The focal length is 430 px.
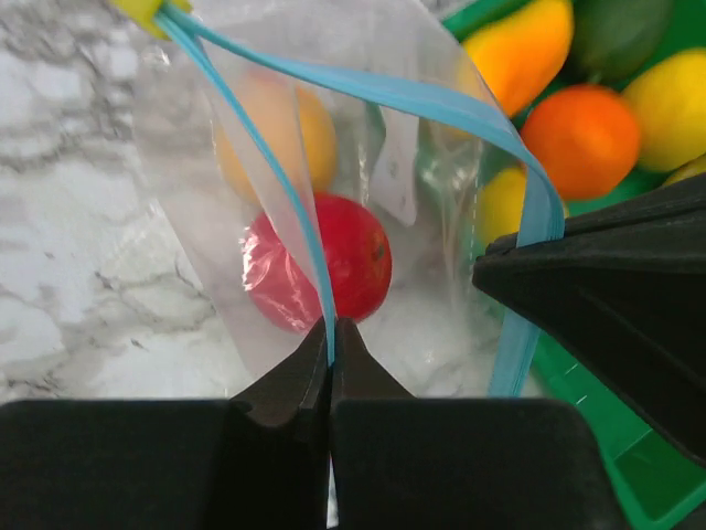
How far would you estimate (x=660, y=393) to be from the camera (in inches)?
4.27

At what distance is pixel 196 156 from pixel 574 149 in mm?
250

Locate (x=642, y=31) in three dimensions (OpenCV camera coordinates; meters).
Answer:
(0.187, -0.156, 0.279)

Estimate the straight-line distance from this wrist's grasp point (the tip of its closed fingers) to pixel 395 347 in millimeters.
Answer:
186

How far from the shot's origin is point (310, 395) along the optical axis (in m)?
0.08

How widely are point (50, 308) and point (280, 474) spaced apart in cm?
31.2

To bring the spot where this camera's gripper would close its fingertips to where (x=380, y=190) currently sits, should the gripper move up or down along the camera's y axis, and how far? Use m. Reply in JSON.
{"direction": "up", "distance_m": 0.078}

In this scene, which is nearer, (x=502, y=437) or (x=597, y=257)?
(x=502, y=437)

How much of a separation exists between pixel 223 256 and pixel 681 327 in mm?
271

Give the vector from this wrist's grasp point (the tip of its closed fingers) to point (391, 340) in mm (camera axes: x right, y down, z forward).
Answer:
(33, 34, 178)

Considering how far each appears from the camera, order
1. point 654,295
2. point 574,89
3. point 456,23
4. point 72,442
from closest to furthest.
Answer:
point 72,442 → point 654,295 → point 456,23 → point 574,89

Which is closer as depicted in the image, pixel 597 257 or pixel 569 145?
pixel 597 257

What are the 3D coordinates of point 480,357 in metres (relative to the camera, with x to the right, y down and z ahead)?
(0.097, 0.068, 0.337)

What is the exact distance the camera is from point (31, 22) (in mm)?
283

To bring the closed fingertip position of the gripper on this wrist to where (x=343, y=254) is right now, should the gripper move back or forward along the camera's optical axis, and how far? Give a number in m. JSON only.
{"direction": "forward", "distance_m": 0.055}

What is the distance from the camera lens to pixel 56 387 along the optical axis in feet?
0.97

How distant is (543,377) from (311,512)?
0.25m

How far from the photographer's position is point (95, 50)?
28.9 centimetres

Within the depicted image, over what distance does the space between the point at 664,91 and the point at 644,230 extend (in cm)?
25.6

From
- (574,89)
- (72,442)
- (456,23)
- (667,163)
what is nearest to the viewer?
(72,442)

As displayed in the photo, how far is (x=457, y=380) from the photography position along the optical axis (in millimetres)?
336

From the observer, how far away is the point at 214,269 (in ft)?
1.00

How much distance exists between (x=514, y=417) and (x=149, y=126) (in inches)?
12.81

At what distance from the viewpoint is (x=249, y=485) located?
1.69 inches

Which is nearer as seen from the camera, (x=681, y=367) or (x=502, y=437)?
(x=502, y=437)

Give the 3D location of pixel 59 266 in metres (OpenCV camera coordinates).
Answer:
(-0.203, -0.003, 0.292)

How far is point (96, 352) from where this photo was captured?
29.7 centimetres
